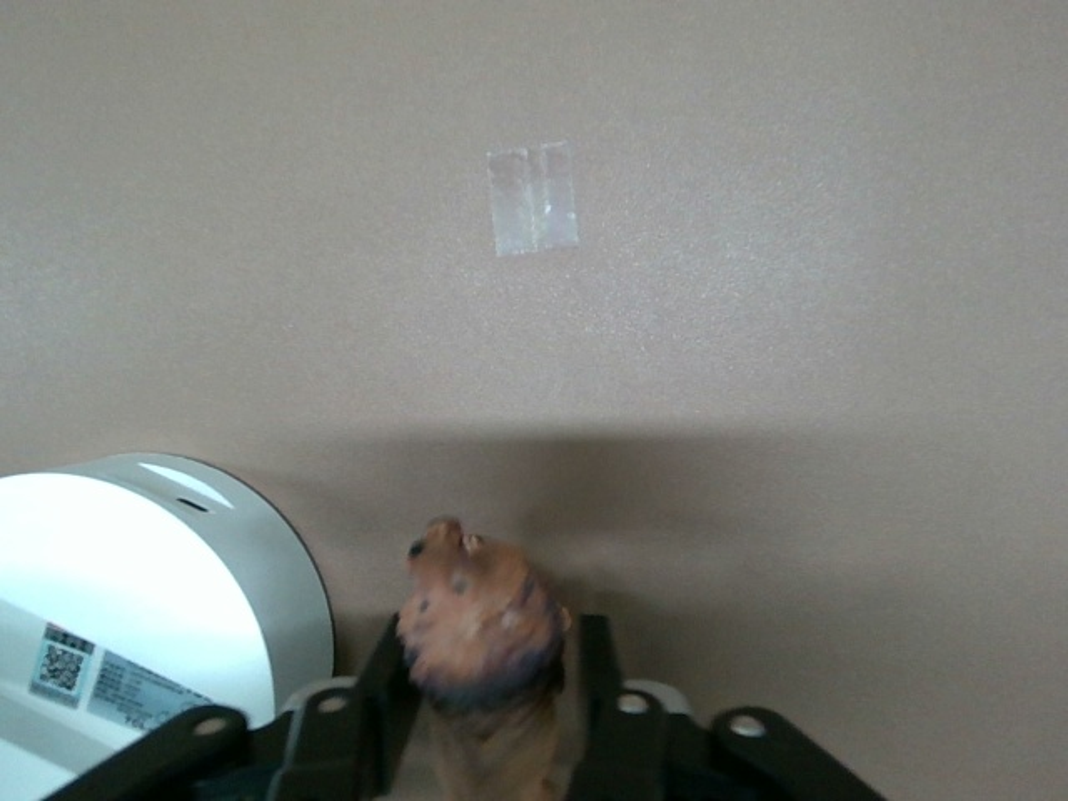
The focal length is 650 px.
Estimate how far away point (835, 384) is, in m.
0.177
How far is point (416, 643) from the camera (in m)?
0.135
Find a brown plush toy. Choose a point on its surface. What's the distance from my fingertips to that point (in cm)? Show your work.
Where the fingertips would meet: at (498, 652), depth ≈ 16.4 cm
Brown plush toy: at (479, 626), depth ≈ 13.5 cm
Forward = object depth - fingertip depth = 13.5 - 16.4 = -2.9 cm
Right of the fingertips ≈ -0.2 cm
Down from the fingertips ≈ -1.6 cm
Straight-line distance = √(forward² + right² + down²) = √((-2.9)² + (-0.2)² + (-1.6)²) = 3.3 cm
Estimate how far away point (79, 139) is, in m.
0.192
